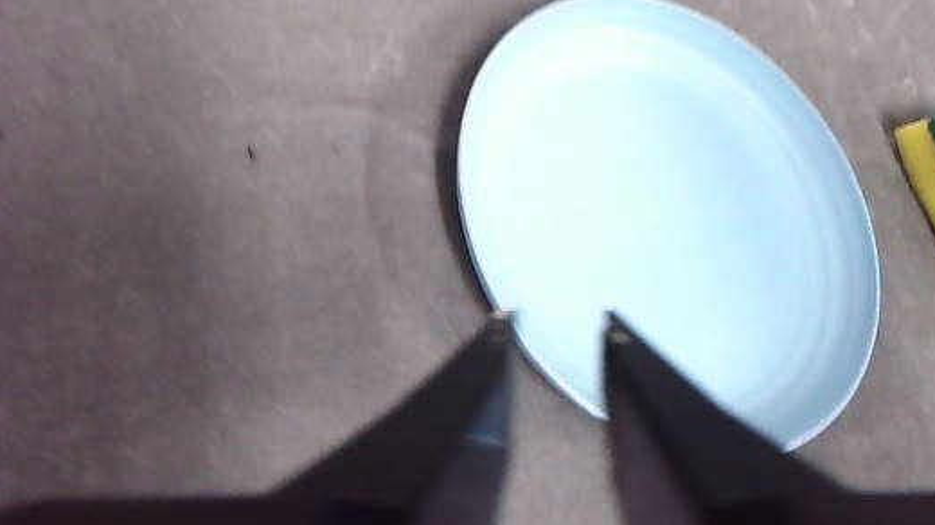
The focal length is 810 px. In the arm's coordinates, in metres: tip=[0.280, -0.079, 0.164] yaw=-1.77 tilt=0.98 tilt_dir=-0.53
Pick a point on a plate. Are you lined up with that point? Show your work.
Plate: pixel (650, 177)
Where the gripper would land if lowered vertically: (345, 495)
Gap right in the picture ≈ 0.112 m
Gap up in the picture ≈ 0.135 m
Picture right, in the arm's axes = (cos(yaw), sin(yaw)) = (cos(-1.77), sin(-1.77)) = (-0.198, -0.980)
Picture up, in the arm's axes = (-sin(yaw), cos(yaw)) = (0.980, -0.198)
Move = gap right × picture right + gap up × picture up = 0.112 × (-0.198, -0.980) + 0.135 × (0.980, -0.198) = (0.110, -0.136) m
Goal = tip + move = (0.280, -0.079) + (0.110, -0.136) = (0.390, -0.215) m
Length of the move = √(0.110² + (-0.136)²) = 0.175 m
Lined up (within 0.02 m)? 0.175 ≥ 0.02, so no
